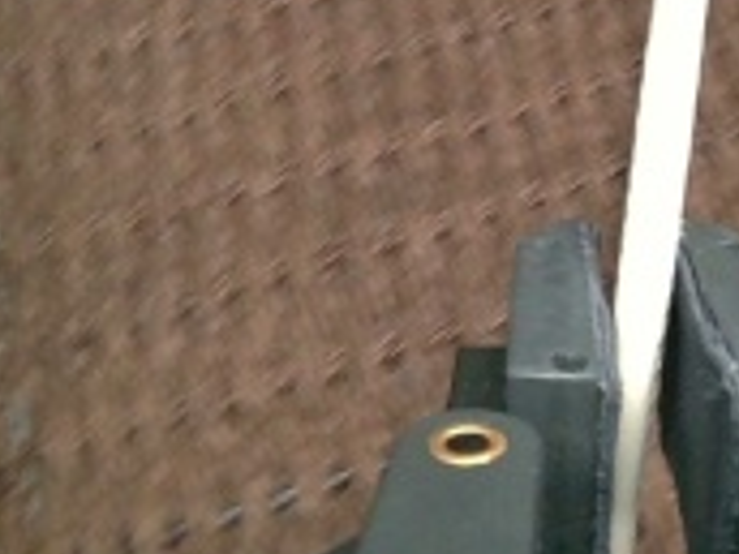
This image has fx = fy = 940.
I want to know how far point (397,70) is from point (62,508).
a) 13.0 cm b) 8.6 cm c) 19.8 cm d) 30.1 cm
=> a
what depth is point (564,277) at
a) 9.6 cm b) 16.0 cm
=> a
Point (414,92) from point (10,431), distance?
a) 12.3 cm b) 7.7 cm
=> a
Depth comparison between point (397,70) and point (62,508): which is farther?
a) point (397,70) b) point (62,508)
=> a
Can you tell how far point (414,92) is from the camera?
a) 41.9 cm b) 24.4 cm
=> b
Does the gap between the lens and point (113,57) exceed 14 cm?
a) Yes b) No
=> a
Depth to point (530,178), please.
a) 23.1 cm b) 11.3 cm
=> a
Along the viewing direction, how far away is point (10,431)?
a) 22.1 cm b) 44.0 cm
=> a
